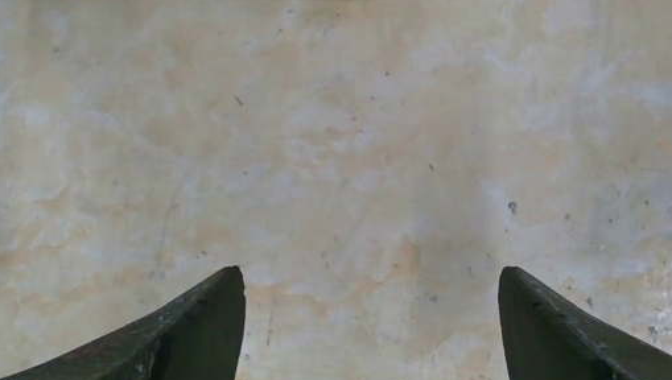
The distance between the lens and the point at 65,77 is 35.8 centimetres.
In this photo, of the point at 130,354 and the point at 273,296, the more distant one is the point at 273,296.
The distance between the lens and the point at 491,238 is 27.0 centimetres.
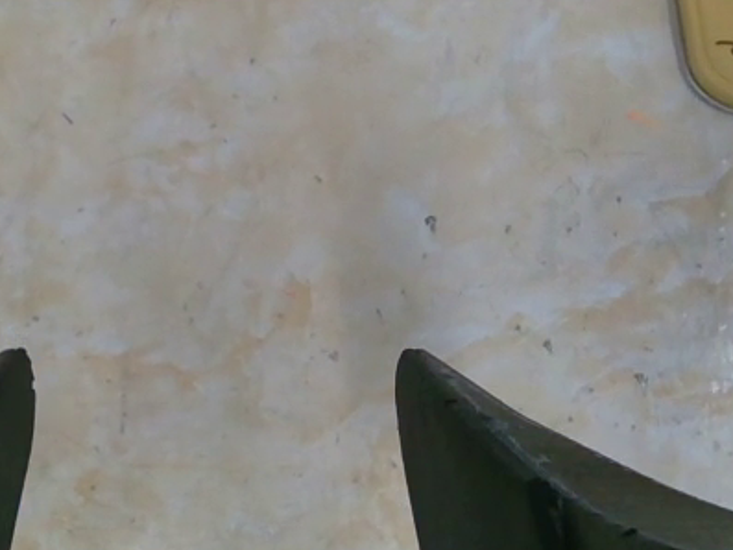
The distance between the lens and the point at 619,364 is 27.3 centimetres.
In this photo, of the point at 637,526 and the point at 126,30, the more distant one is the point at 126,30.
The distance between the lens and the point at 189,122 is 30.8 centimetres.
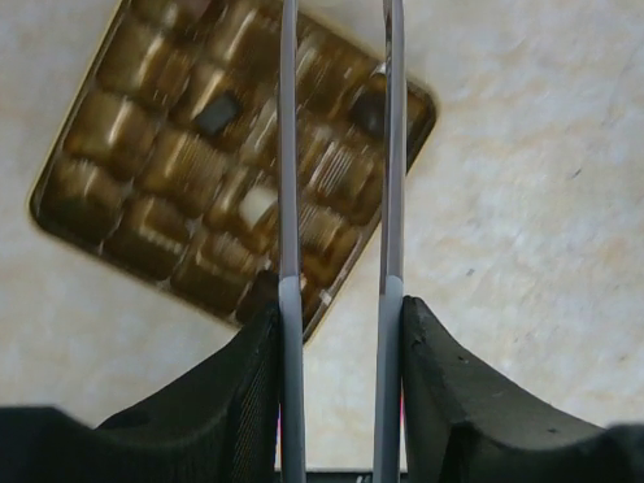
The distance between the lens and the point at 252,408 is 9.2 centimetres.
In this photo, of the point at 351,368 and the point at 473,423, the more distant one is the point at 351,368.
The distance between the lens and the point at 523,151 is 37.1 centimetres.
